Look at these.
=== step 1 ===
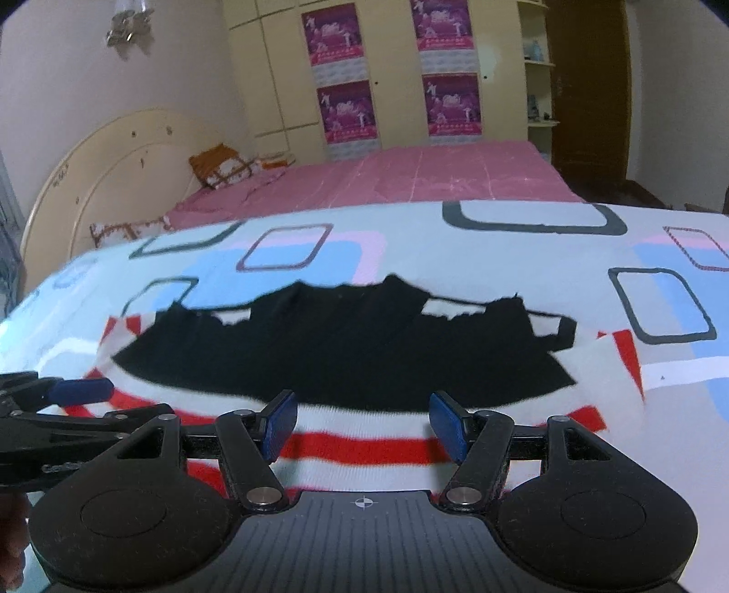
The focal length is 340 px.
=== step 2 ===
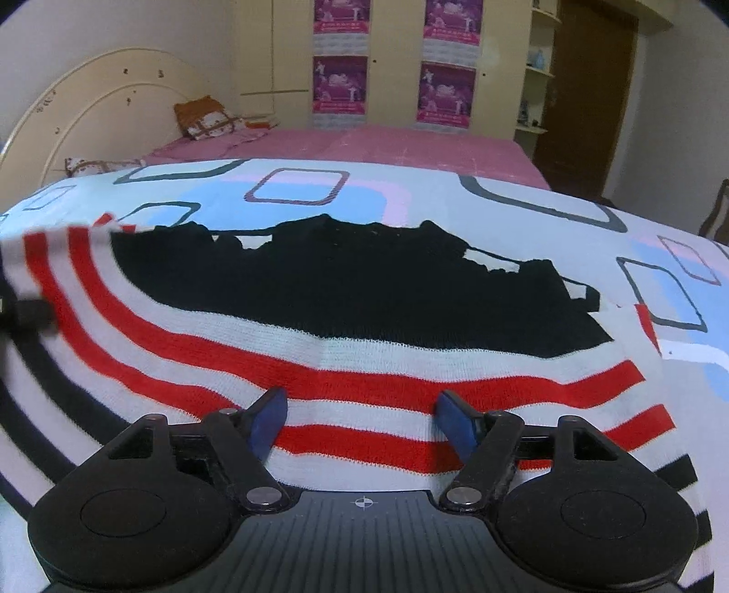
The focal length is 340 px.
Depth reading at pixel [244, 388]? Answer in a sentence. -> Pixel [244, 388] appears at a camera distance of 14.4cm.
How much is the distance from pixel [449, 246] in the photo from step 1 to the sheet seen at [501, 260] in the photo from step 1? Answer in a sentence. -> Taking depth into account, pixel [449, 246] in the photo from step 1 and the sheet seen at [501, 260] in the photo from step 1 are 6.0cm apart.
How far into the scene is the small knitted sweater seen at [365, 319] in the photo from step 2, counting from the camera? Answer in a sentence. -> The depth of the small knitted sweater seen at [365, 319] in the photo from step 2 is 18.3cm.
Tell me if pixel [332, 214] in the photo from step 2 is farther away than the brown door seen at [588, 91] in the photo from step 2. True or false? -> false
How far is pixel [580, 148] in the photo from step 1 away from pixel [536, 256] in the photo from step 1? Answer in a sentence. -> Measured in 3D, the distance from pixel [580, 148] in the photo from step 1 to pixel [536, 256] in the photo from step 1 is 290.2cm.
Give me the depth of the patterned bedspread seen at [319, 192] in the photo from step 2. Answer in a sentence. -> The patterned bedspread seen at [319, 192] in the photo from step 2 is at a depth of 35.6cm.
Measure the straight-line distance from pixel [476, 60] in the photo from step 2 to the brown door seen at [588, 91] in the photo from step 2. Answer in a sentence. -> Measured in 3D, the distance from pixel [476, 60] in the photo from step 2 to the brown door seen at [588, 91] in the photo from step 2 is 119.1cm.
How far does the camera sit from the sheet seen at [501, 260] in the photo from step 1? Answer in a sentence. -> The scene depth at the sheet seen at [501, 260] in the photo from step 1 is 31.2cm.
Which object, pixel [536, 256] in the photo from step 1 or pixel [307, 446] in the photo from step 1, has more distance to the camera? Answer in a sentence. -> Out of pixel [536, 256] in the photo from step 1 and pixel [307, 446] in the photo from step 1, the one further from the camera is pixel [536, 256] in the photo from step 1.
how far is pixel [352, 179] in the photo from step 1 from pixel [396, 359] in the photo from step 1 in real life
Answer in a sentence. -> Measured in 3D, the distance from pixel [396, 359] in the photo from step 1 to pixel [352, 179] in the photo from step 1 is 129.2cm.
